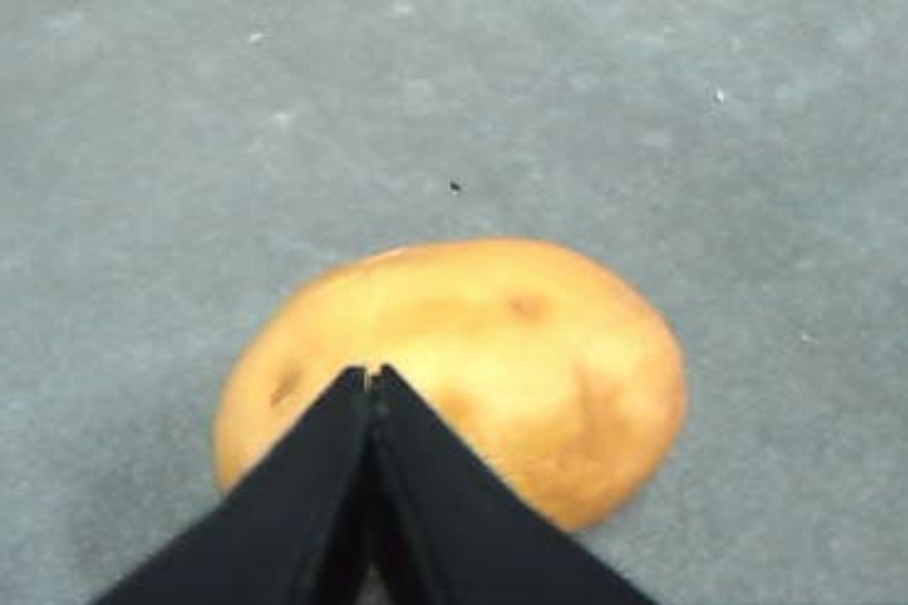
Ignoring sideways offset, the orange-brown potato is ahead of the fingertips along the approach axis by 64 millimetres.
